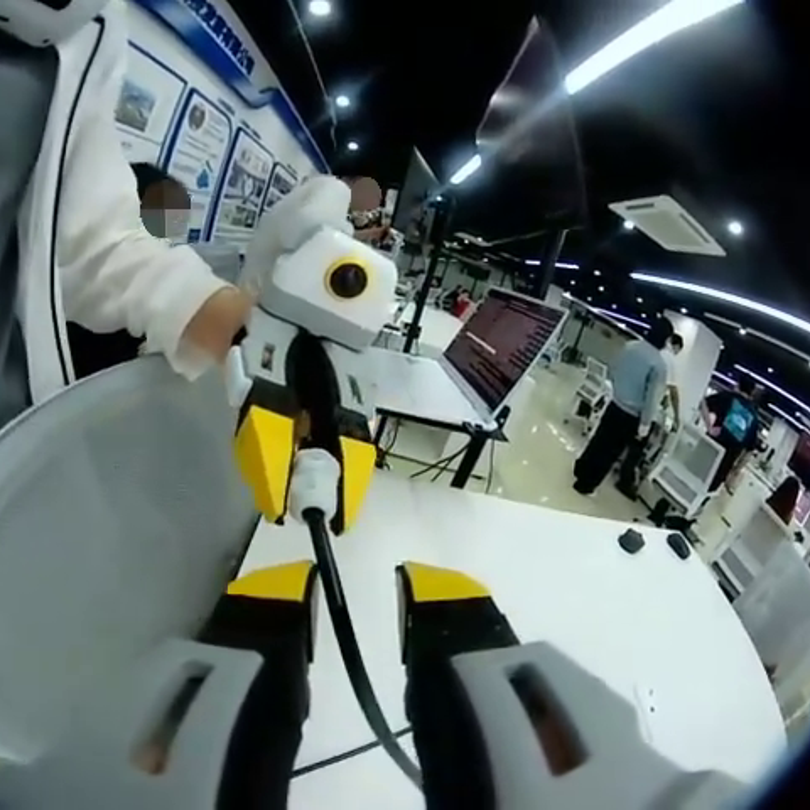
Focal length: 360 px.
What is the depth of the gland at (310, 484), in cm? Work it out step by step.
Actual size ≈ 1.7 cm
Edge pixels: (294, 483), (336, 487)
Size in pixels = sqrt((336 - 294)^2 + (487 - 483)^2) = 42 px
Distance = focal length * actual size / size in pixels = 360 * 1.7 / 42 = 14.6 cm
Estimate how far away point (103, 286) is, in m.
0.254
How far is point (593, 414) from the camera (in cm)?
378.4
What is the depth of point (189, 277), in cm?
27.3
